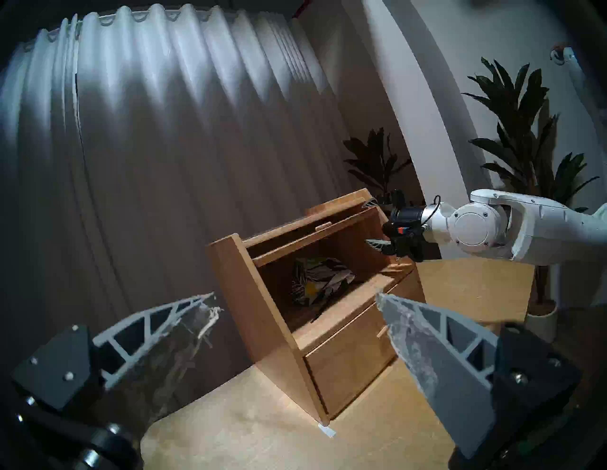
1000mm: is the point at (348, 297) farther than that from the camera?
no
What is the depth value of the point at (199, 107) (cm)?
128.9cm
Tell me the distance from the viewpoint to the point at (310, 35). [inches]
77.2in
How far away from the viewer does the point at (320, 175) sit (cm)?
170.9cm
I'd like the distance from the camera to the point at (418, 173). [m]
1.137m
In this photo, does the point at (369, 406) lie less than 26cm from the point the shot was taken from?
no
